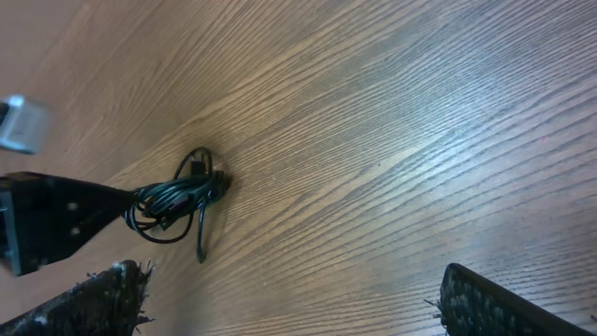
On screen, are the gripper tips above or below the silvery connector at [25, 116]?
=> below
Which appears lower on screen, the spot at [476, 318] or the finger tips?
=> the spot at [476, 318]
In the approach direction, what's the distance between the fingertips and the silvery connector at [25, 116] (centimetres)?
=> around 14.9 cm
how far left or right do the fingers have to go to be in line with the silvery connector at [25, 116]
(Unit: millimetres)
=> left: 206 mm
